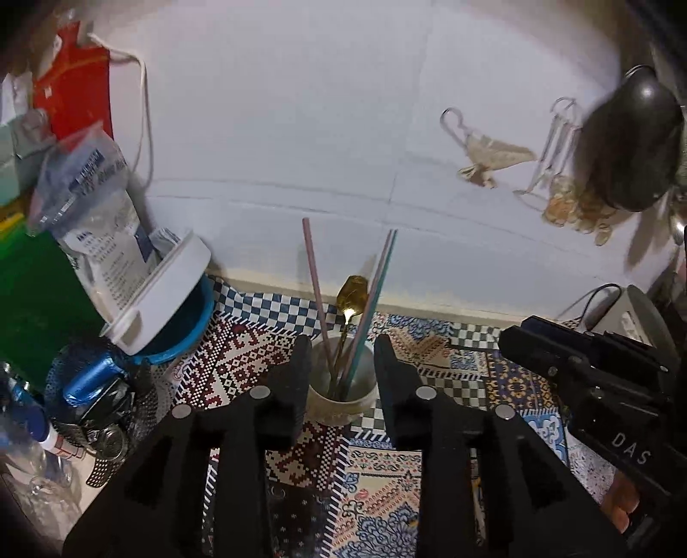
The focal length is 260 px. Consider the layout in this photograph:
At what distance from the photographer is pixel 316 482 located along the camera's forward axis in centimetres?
23.7

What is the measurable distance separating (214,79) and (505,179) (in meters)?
0.365

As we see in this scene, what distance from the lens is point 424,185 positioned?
0.944 feet

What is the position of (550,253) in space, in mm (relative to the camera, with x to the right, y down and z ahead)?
(327, -37, 324)

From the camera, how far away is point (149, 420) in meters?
0.224

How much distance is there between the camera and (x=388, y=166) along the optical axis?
0.277 m

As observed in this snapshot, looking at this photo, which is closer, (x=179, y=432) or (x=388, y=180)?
(x=179, y=432)

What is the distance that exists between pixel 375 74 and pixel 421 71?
47mm

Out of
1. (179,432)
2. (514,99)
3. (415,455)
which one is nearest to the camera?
(179,432)

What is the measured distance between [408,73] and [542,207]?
24.6 centimetres

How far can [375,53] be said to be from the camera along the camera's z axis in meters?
0.191

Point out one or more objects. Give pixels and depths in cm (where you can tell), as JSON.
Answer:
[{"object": "white wall", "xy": [301, 129], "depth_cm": 25.5}, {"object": "tilted white lidded tub", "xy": [159, 296], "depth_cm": 21.8}, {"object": "gold metal spoon", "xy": [352, 296], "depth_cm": 27.7}, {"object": "small white ceramic cup", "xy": [344, 397]}, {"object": "pink straight straw", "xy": [316, 292]}, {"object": "patterned patchwork cloth", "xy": [378, 485], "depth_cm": 24.0}]

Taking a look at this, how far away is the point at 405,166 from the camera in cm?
27.5

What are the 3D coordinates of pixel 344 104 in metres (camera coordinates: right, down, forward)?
(0.000, -0.179, 0.234)

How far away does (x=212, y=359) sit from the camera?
13.05 inches

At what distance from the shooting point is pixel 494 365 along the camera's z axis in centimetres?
38.4

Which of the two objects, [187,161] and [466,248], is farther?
[466,248]

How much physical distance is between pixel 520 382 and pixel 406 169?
399 mm
